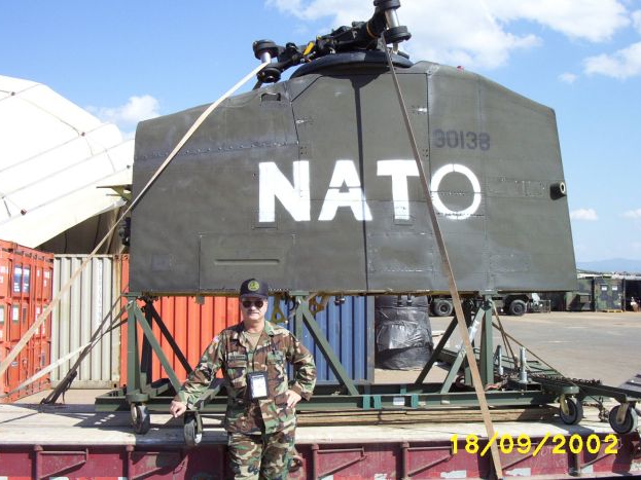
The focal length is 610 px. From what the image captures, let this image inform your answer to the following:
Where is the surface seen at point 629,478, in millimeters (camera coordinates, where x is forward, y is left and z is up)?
(5715, -2914, -2253)

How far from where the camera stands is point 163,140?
5993 mm

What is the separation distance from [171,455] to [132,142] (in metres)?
18.4

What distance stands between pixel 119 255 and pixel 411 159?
8785 millimetres

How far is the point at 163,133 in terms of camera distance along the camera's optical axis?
602 centimetres

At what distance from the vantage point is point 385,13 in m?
5.56

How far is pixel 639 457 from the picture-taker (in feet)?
17.6

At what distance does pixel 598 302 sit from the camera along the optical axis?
125 ft

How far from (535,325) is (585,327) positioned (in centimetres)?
221

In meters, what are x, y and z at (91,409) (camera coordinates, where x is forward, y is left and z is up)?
(6.56, 2.45, -1.81)

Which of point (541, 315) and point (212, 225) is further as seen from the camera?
point (541, 315)

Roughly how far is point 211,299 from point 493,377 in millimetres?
7529

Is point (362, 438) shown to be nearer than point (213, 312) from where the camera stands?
Yes

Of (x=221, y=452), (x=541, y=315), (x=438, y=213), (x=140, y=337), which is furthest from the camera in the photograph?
(x=541, y=315)

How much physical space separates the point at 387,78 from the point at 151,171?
2.47 m

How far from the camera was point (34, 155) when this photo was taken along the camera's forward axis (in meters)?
18.8

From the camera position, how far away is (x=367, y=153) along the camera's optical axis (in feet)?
19.4

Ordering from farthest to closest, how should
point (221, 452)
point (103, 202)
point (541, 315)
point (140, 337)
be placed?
point (541, 315), point (103, 202), point (140, 337), point (221, 452)

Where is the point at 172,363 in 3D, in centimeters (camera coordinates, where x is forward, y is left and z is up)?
(1251, 302, -252)

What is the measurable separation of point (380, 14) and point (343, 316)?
353 inches

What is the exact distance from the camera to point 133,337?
5735 millimetres

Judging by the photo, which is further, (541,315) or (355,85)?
(541,315)

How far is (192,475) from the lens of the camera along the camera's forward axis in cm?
502
